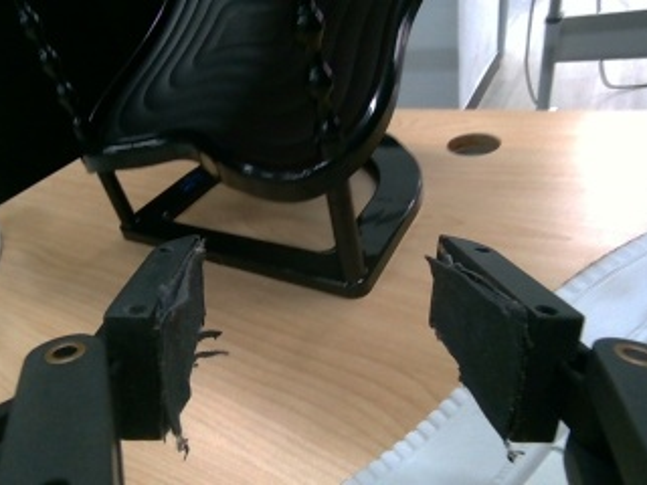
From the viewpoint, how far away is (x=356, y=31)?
294 mm

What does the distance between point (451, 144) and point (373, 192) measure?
0.366ft

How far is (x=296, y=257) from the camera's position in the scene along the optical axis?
0.340 m

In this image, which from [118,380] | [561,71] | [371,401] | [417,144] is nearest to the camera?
[118,380]

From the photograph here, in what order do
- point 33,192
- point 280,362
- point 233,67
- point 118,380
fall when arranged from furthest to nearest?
point 33,192 → point 233,67 → point 280,362 → point 118,380

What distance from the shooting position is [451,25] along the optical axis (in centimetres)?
159.8

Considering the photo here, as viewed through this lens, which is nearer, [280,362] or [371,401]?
[371,401]

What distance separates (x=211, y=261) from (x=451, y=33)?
5.112 ft

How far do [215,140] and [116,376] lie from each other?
0.251 meters

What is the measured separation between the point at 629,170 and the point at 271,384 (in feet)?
1.082

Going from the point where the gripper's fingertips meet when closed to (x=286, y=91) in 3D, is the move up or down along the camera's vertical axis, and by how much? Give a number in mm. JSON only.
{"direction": "up", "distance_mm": 111}

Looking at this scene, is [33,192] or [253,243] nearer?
[253,243]

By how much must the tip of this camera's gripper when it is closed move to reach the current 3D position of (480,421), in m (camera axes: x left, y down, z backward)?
(-0.049, 0.047, -0.024)

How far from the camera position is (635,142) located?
40.7cm

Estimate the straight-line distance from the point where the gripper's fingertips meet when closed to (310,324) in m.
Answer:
0.193

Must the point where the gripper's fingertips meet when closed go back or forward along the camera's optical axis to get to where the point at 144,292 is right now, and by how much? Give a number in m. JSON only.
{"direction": "back", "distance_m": 0.037}

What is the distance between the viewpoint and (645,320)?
0.140 meters

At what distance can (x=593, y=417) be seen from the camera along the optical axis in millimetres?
68

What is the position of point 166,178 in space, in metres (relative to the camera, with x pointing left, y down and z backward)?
(0.192, -0.078, -0.523)

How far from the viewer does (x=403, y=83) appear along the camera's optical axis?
1795 mm

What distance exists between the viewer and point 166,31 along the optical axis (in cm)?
40.7

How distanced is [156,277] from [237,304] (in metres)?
0.252

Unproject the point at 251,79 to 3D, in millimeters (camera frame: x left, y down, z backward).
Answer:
(54, -123, -328)

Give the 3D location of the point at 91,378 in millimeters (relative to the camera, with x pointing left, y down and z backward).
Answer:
(32, 19, -58)

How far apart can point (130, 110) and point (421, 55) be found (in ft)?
5.076

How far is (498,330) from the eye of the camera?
79 millimetres

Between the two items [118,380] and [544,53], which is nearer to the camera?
[118,380]
